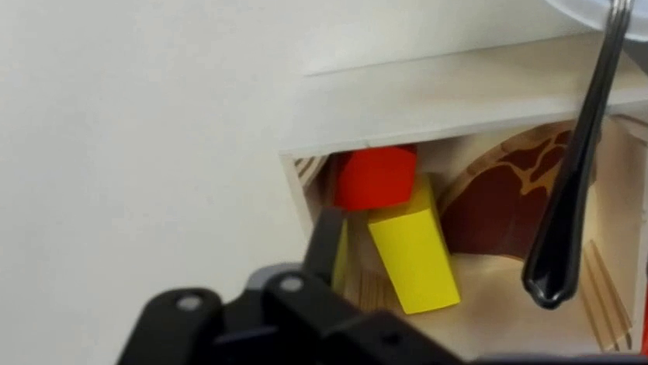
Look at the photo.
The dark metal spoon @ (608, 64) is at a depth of 0.172 m.
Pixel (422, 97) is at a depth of 0.212 m.
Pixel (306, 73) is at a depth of 0.254 m.
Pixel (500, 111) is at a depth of 0.190 m.
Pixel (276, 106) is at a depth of 0.266 m.
